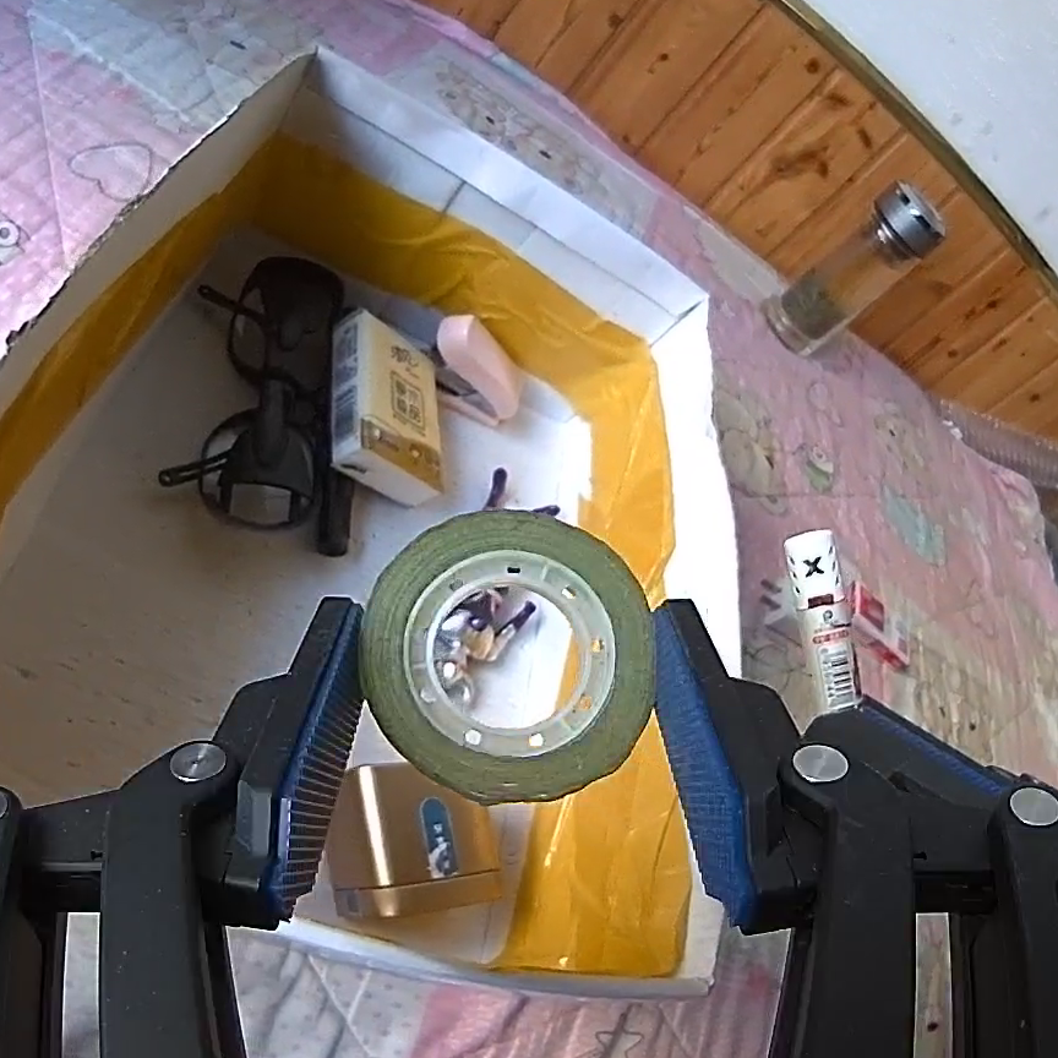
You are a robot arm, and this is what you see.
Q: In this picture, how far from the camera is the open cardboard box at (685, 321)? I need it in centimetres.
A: approximately 36.4 centimetres
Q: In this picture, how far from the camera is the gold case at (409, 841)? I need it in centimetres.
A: approximately 21.0 centimetres
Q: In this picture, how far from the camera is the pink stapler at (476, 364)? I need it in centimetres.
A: approximately 37.1 centimetres
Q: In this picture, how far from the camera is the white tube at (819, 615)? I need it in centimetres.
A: approximately 14.0 centimetres
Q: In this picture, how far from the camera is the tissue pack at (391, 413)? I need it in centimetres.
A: approximately 31.9 centimetres
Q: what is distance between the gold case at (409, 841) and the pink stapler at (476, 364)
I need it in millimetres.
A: approximately 227 millimetres
